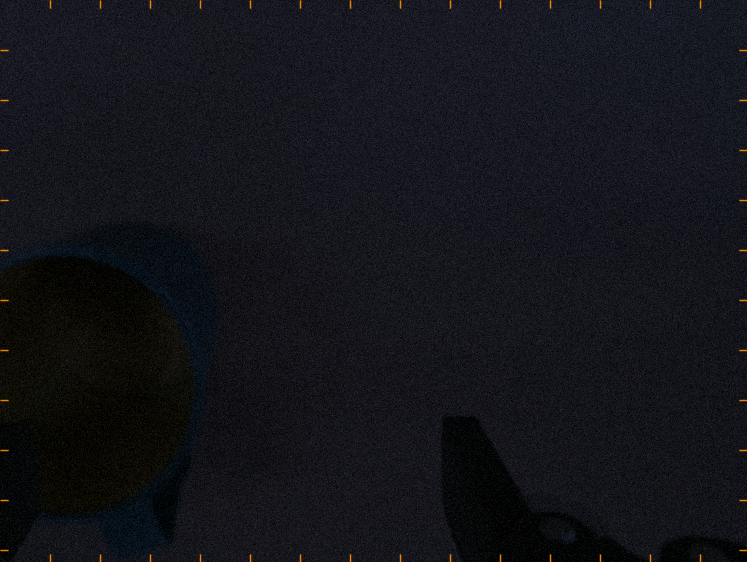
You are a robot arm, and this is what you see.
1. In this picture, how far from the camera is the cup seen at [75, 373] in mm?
291
